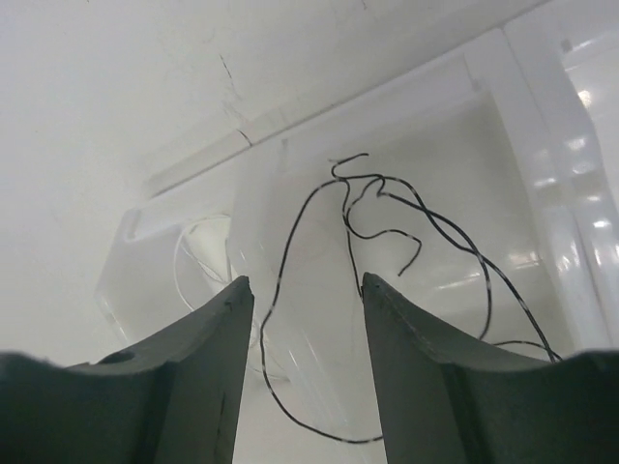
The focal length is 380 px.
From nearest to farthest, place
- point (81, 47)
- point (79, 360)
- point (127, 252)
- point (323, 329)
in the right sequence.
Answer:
point (323, 329) → point (127, 252) → point (81, 47) → point (79, 360)

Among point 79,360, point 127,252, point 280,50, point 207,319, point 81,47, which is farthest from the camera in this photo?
point 79,360

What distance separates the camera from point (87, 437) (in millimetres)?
45

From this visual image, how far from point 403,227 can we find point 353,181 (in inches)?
1.55

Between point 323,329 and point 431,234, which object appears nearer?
point 323,329

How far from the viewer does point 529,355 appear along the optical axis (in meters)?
0.212

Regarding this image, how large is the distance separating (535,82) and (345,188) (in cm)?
11.4

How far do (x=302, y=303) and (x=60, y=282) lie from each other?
1.034 feet

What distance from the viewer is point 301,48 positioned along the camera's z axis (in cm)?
20.6

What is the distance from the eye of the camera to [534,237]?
19.2 cm

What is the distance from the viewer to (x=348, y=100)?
20.5cm

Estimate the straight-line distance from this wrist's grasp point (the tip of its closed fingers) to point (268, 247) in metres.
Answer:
0.028

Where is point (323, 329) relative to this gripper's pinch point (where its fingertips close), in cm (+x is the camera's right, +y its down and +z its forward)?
(0.8, 2.7, 3.5)

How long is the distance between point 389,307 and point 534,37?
4.39 inches

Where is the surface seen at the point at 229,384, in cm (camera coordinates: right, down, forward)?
(-2.2, 4.1, 10.4)

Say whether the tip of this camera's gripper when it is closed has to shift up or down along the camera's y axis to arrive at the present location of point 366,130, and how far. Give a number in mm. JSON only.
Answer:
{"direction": "up", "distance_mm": 65}

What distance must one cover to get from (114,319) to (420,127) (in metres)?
0.202

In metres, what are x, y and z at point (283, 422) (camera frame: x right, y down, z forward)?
(-0.022, 0.154, 0.312)

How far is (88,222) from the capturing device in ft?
1.064

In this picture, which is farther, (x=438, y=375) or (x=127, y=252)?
(x=127, y=252)

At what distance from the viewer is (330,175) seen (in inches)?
8.74

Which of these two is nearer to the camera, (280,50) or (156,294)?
(280,50)

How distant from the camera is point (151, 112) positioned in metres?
0.259

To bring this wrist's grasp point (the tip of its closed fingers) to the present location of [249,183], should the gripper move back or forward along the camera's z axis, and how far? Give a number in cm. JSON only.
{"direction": "forward", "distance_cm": 3.8}

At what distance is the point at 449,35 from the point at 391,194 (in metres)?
0.083

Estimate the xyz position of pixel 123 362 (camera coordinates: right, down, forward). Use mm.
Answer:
(-34, 23, 68)

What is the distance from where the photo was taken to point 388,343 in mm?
102
